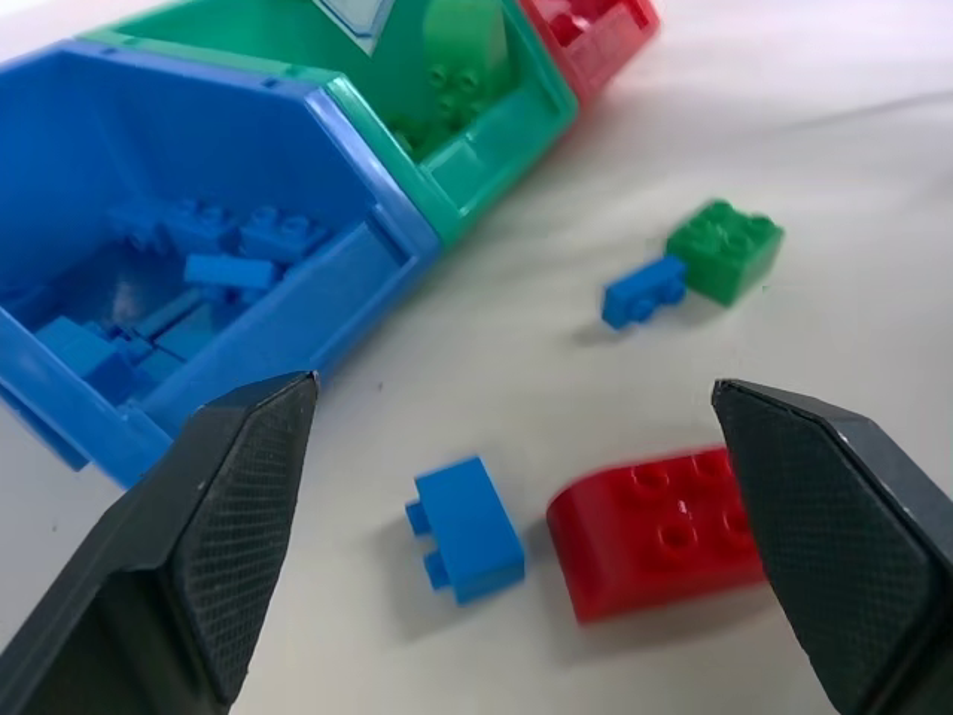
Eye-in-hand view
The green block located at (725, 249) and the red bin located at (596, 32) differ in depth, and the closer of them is the green block.
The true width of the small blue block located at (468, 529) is 2.0 cm.
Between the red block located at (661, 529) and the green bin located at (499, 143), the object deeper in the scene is the green bin.
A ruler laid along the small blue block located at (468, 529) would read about 3.5 cm.
